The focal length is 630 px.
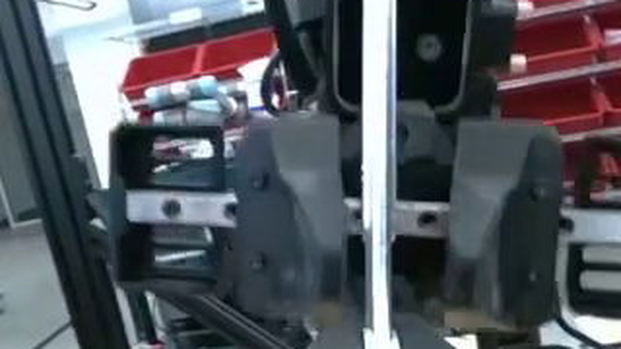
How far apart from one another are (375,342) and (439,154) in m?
0.115

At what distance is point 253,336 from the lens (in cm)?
53.7

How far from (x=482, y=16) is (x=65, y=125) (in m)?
0.426

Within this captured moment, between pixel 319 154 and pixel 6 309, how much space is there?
186.92 inches

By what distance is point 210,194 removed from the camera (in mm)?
202

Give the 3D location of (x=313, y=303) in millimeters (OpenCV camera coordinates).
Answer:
(1, 34, 160)

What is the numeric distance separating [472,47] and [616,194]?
6.5 centimetres

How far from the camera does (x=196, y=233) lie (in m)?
0.210

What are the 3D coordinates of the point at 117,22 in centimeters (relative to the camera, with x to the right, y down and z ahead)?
(-141.3, -110.4, 469.1)

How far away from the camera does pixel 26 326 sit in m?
3.858

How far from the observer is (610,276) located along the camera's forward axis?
7.73 inches

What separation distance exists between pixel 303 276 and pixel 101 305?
0.430m

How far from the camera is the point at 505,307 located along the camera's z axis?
0.168 metres

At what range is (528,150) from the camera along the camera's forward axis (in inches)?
6.68

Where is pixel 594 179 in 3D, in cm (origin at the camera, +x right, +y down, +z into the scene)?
(8.8, 0.2, 19.5)

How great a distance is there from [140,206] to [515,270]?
0.382 ft

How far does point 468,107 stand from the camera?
0.211m

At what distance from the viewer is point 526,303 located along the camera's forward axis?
0.557 ft
